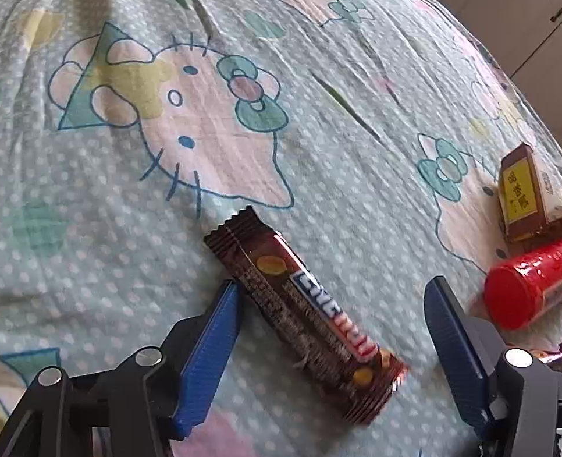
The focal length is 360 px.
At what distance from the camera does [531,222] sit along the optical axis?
16.2cm

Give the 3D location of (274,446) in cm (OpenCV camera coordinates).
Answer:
(-0.4, 7.2, 10.3)

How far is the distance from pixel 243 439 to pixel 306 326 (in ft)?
0.145

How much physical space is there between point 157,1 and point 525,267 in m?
0.248

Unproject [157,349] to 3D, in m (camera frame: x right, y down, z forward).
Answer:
(-0.032, 0.031, 0.084)

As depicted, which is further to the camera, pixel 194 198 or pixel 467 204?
pixel 467 204

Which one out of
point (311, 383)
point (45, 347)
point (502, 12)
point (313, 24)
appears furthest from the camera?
point (502, 12)

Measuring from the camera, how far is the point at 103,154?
12.8cm

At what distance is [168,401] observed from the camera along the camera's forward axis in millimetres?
74

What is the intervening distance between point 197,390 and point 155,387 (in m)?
0.011

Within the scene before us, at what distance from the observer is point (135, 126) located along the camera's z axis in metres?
0.137

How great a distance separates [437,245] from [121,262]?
0.137 m

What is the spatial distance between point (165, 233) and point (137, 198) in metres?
0.018

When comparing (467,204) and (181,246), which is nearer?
(181,246)

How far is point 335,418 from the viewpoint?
113 mm

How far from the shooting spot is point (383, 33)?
222 mm

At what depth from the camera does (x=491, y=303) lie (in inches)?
5.90

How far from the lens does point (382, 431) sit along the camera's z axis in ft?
0.376

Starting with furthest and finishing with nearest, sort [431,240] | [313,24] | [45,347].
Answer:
[313,24] > [431,240] > [45,347]

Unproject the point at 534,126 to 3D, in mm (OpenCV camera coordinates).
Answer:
(228, -91, 256)

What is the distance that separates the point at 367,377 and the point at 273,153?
99 millimetres

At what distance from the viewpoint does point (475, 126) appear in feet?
0.698

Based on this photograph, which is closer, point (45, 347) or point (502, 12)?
point (45, 347)
